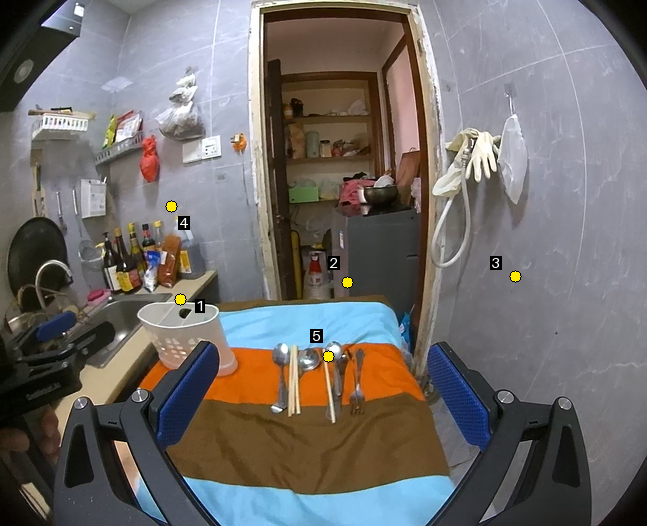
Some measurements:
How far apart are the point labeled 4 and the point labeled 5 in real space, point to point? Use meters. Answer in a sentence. I'd say 0.875 metres.
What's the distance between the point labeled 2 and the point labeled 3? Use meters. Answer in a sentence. I get 0.934 metres.
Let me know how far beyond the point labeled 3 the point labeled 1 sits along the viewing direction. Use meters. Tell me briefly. 0.118 metres farther.
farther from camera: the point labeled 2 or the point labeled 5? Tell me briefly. Probably the point labeled 2.
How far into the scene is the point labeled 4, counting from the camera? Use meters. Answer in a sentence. That's 0.879 metres.
